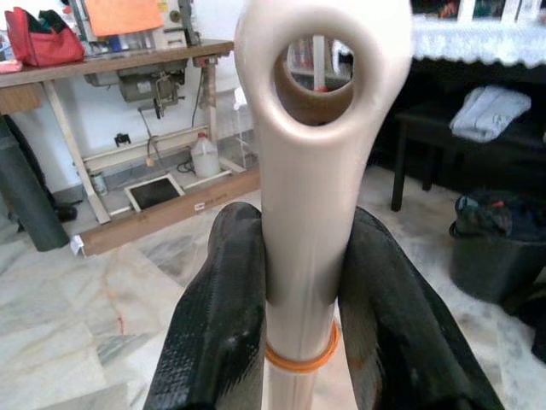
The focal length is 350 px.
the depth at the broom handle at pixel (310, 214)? 2.8 inches.
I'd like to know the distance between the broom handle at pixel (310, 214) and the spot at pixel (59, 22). 62.8 inches.
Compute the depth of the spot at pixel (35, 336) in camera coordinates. 41.7 inches.
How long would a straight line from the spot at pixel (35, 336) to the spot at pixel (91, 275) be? 10.7 inches.
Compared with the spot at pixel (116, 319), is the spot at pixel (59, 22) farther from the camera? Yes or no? Yes.
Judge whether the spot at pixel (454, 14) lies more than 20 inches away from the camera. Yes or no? Yes.
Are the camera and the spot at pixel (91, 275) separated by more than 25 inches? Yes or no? Yes.
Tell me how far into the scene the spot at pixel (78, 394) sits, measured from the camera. 35.5 inches.
